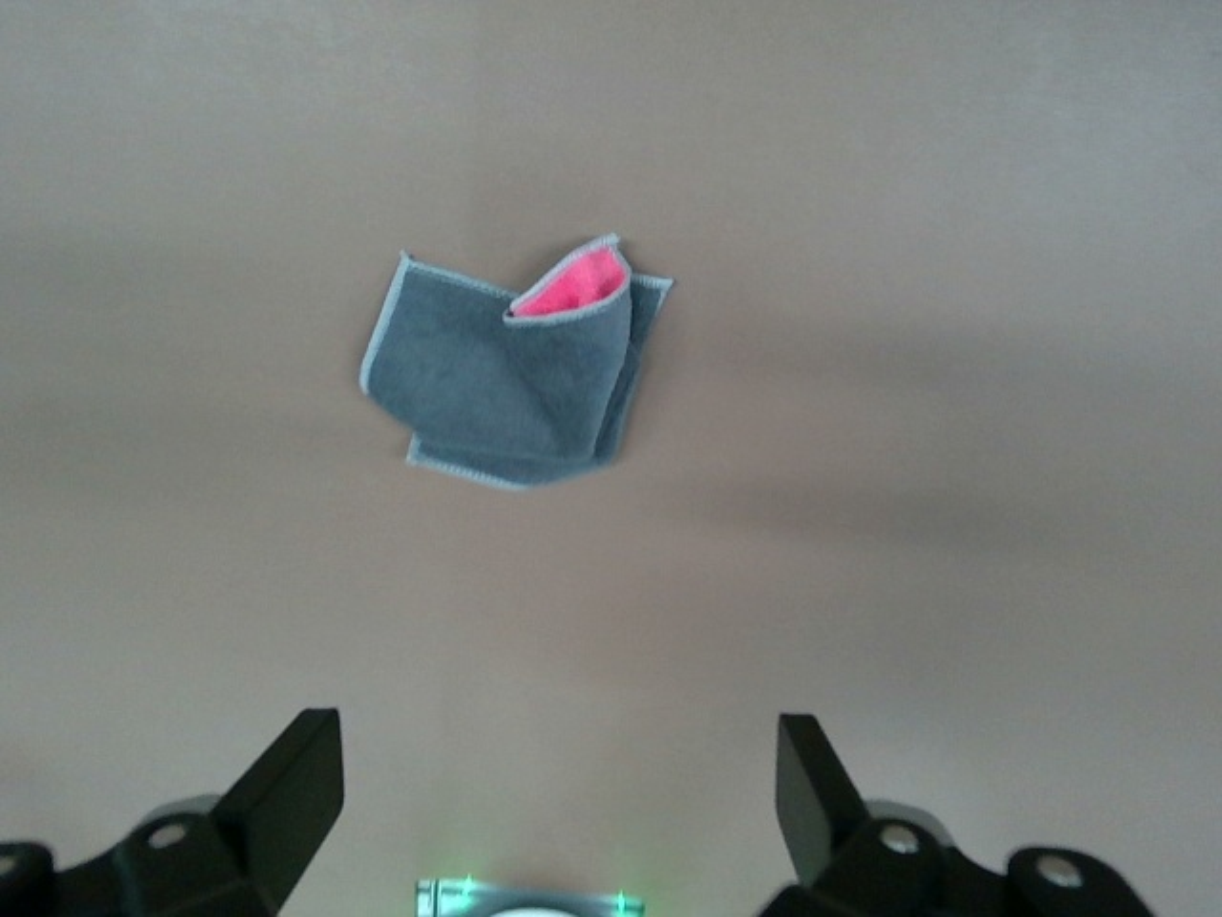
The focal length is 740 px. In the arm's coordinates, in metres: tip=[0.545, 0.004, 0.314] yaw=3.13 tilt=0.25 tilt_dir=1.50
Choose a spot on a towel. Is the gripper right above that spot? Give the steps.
Towel: pixel (510, 386)
Spot straight below the gripper: (597, 399)
Gap right in the image ≈ -0.053 m
Gap up in the image ≈ -0.002 m
Image right, in the arm's axes = (cos(yaw), sin(yaw)) = (cos(3.13), sin(3.13)) = (-1.000, 0.012)
Image up, in the arm's axes = (-sin(yaw), cos(yaw)) = (-0.012, -1.000)
Move = gap right · image right + gap up · image up = -0.053 · (-1.000, 0.012) + (-0.002) · (-0.012, -1.000) = (0.053, 0.001) m
New position = tip + move = (0.545, 0.004) + (0.053, 0.001) = (0.598, 0.005) m
Distance to move = √(0.053² + 0.001²) = 0.053 m
Lined up (within 0.02 m)? 0.053 ≥ 0.02, so no
